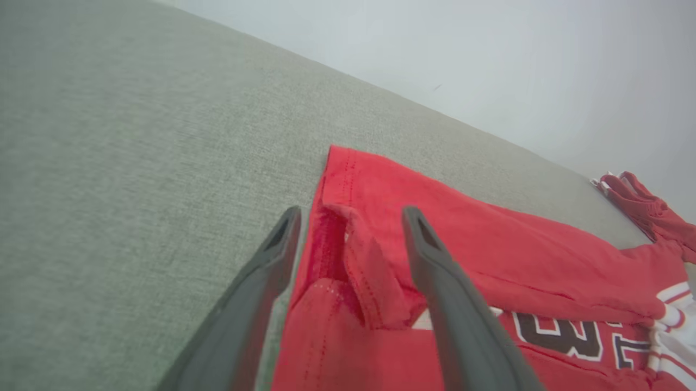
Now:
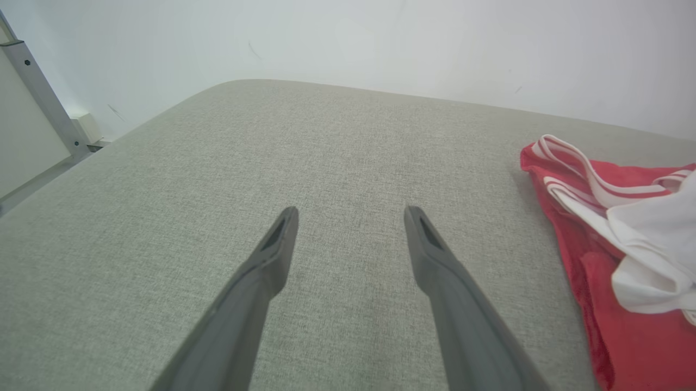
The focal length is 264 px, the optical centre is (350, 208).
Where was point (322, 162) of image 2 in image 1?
[140, 135]
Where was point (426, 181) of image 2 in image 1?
[305, 191]
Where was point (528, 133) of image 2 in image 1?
[440, 140]
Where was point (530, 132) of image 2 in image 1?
[442, 140]
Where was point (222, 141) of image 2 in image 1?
out of view
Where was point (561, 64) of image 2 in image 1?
[478, 72]
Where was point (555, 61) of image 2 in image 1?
[474, 67]
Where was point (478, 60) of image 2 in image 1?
[403, 44]
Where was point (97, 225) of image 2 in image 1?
out of view
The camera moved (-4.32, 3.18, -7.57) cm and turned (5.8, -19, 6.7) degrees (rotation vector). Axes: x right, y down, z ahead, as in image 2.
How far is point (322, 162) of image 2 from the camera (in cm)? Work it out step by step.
Same point in image 1: (140, 135)
Lens distortion: too large to triangulate
Depth by eye ≈ 26.2 cm
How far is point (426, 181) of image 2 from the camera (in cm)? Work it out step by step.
Same point in image 1: (305, 191)
Lens distortion: small
Corrected for the turn = (305, 191) rotated by (-5.8, 19, -6.7) degrees = (393, 218)
Disparity in y = 218 - 181 = 37 px
Pixels from centre = 218 - 208 = 10 px
Depth = (focal length * move down - pixels from centre * move ahead) / disparity = (264 * 3.18 - 10 * (-7.57)) / 37 = (839.52 - (-75.7)) / 37 = 915.22 / 37 = 24.7 cm
